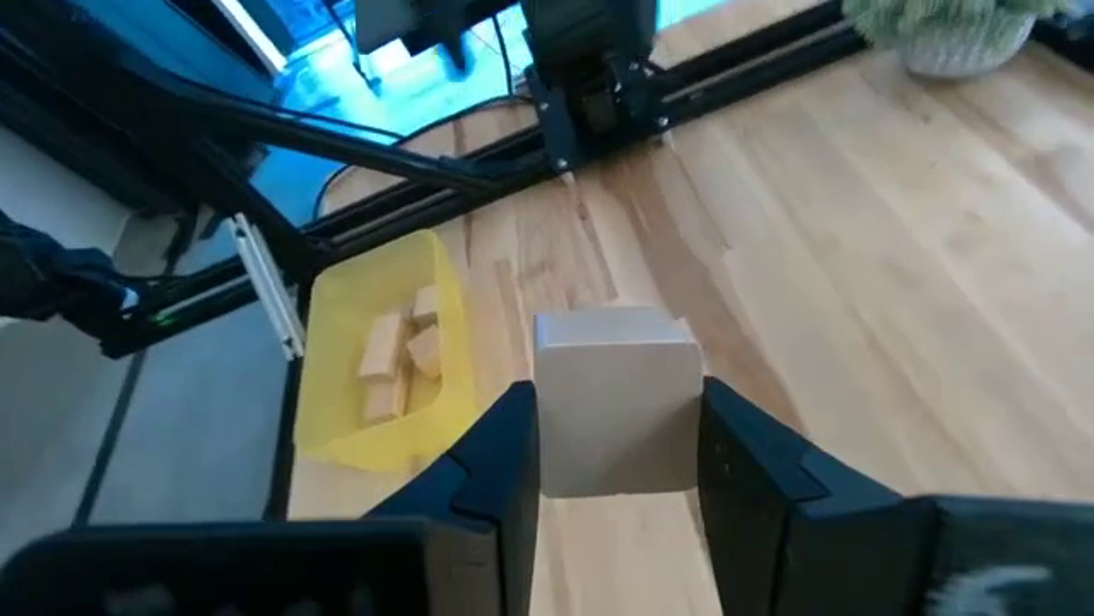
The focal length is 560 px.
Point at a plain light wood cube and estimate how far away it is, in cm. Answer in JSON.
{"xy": [423, 348], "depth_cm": 46.1}
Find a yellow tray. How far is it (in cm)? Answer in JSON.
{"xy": [370, 284], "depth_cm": 51.5}
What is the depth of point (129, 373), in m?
2.116
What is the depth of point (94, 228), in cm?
267.7
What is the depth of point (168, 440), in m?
1.823
